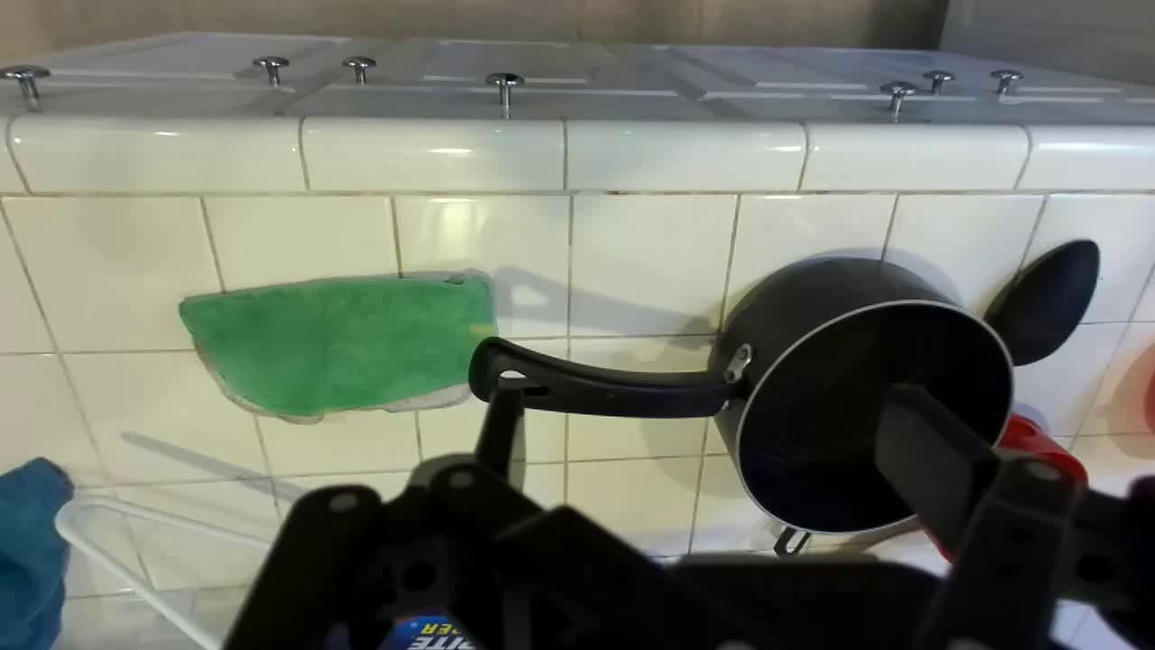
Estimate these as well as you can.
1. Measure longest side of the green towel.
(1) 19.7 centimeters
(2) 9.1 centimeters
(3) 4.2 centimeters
(1) 19.7 centimeters
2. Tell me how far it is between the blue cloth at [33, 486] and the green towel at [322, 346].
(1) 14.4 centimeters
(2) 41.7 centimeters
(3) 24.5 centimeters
(3) 24.5 centimeters
